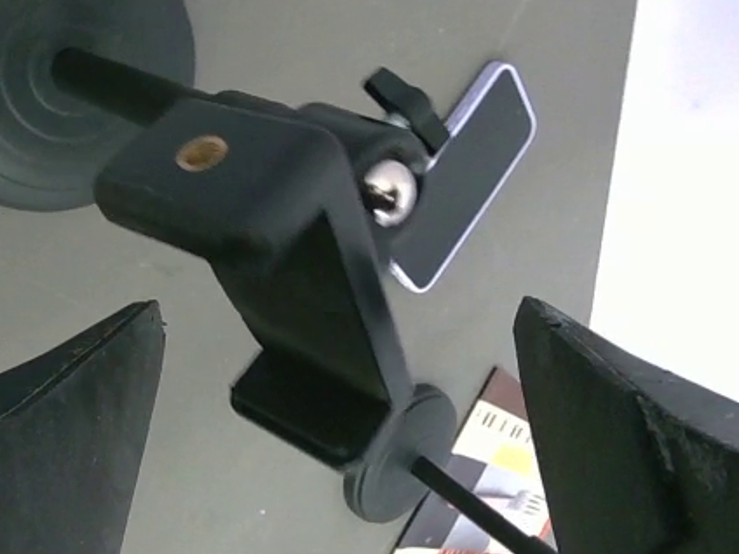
Query: Operator check: the phone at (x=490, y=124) left or right of TCP? Answer in JSON.
Result: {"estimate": "right"}
